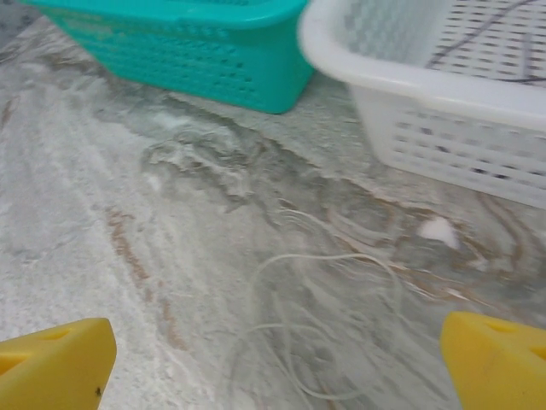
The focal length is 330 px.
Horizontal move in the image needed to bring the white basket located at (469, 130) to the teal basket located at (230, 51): left.
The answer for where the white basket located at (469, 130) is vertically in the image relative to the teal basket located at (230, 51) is down.
